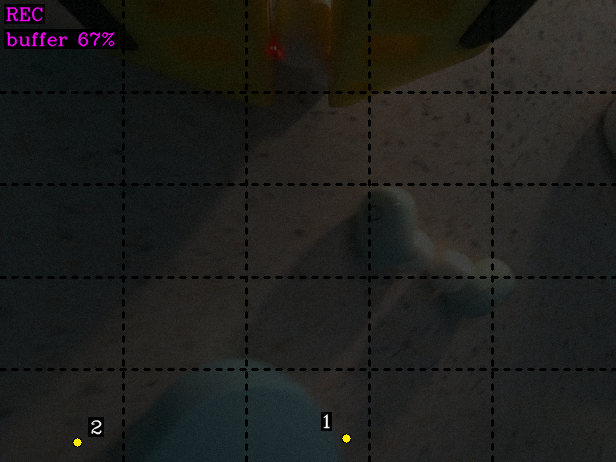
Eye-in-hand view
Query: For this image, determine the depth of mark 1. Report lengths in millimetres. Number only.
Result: 104
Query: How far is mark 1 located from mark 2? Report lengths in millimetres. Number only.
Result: 66
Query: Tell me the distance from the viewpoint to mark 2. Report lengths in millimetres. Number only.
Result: 78
